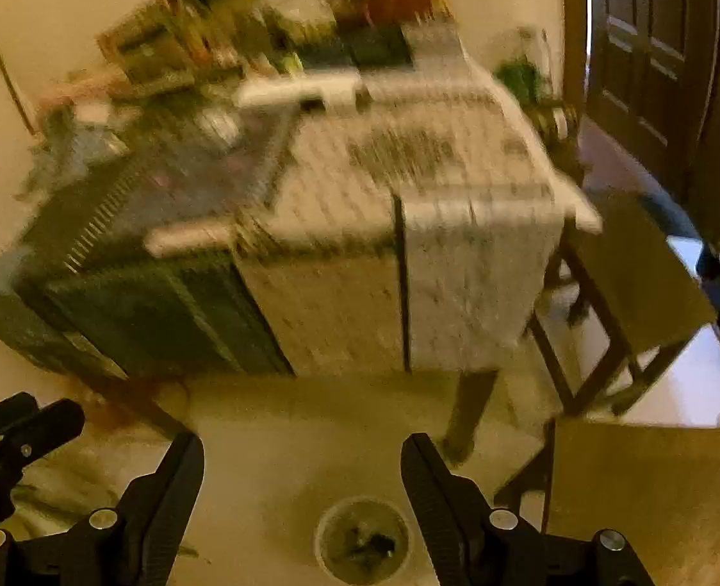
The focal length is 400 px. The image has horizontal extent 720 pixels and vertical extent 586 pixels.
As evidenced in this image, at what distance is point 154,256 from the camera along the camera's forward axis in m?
0.298

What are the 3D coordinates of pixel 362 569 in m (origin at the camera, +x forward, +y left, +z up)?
(0.612, -0.023, -0.516)

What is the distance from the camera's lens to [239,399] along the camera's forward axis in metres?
0.943

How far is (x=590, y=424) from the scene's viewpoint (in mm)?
411

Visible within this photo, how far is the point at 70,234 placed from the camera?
0.353 metres

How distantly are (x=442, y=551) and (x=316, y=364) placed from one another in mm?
356

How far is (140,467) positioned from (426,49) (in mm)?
1098

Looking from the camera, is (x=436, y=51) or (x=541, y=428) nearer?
(x=436, y=51)

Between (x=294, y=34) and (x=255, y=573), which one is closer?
(x=294, y=34)

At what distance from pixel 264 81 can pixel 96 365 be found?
0.455 m

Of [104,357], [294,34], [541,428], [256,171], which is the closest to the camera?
[256,171]

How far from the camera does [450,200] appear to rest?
0.270m

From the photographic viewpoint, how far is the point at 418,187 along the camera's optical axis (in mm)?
285

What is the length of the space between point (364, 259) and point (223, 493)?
76.8cm

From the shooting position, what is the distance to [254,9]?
1.672ft

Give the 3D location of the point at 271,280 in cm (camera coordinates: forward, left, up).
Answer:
(31.3, 7.1, 1.1)

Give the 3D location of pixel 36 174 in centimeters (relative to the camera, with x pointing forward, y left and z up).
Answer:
(48.5, 53.7, 22.9)

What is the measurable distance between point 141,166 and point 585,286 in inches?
26.21

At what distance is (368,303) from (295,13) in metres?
0.597

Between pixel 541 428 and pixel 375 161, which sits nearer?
pixel 375 161

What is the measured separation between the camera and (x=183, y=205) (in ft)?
1.086

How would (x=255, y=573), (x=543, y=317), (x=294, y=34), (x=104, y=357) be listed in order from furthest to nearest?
(x=543, y=317), (x=255, y=573), (x=294, y=34), (x=104, y=357)

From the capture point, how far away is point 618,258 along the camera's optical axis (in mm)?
559
